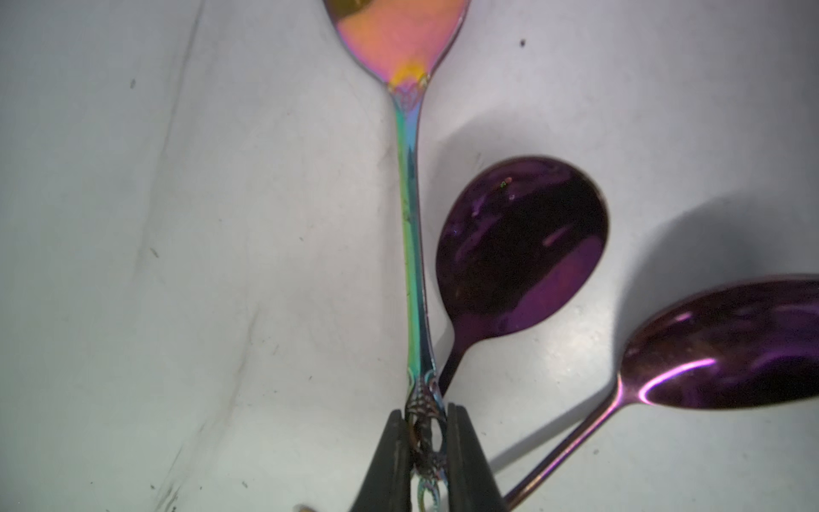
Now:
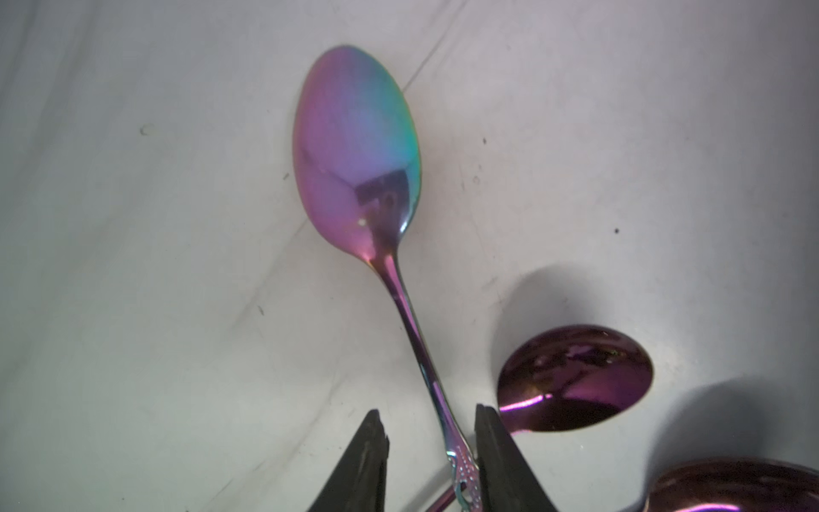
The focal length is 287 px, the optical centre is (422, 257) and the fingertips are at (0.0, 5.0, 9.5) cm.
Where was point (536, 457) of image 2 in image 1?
[488, 365]
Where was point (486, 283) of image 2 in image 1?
[380, 158]
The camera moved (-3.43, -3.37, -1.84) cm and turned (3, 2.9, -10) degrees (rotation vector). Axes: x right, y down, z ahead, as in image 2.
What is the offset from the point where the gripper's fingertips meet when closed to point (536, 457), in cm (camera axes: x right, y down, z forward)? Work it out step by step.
In image 1: (488, 365)
Lens distortion: small
Corrected for the turn = (488, 365) rotated by (-3, -2.9, 10) degrees = (453, 390)
Shift in x = 453 − 536 = -83 px
Pixels from centre = 453 − 422 = 31 px
Depth = (focal length × move right − pixels from centre × move ahead) ÷ shift = (287 × (-3.43) − 31 × (-1.84)) ÷ (-83) = (-984.41 − (-57.04)) ÷ (-83) = -927.37 ÷ (-83) = 11.2 cm
Right of the camera ≈ 4.4 cm
Down from the camera ≈ 7.3 cm
From the fingertips = (right, down, depth) − fingertips = (4.4, 7.3, 11.2) − (0.0, 5.0, 9.5) = (4.4, 2.3, 1.7) cm
Between the fingers? no
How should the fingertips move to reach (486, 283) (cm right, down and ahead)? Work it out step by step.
In image 1: (380, 158)
Lens distortion: small
Corrected for the turn = (380, 158) rotated by (-3, -2.9, 10) degrees = (382, 167)
Shift in y = 167 − 283 = -116 px
Pixels from centre = 167 − 257 = -90 px
Depth = (focal length × move down − pixels from centre × move ahead) ÷ shift = (287 × (-3.37) − (-90) × (-1.84)) ÷ (-116) = (-967.19 − 165.6) ÷ (-116) = -1132.79 ÷ (-116) = 9.8 cm
Right of the camera = (x − centre x) × depth ÷ focal length = (486 − 422) × 9.8 ÷ 287 = 2.2 cm
Down from the camera = (y − centre y) × depth ÷ focal length = (283 − 257) × 9.8 ÷ 287 = 0.9 cm
From the fingertips = (right, down, depth) − fingertips = (2.2, 0.9, 9.8) − (0.0, 5.0, 9.5) = (2.2, -4.1, 0.3) cm
Between the fingers? no
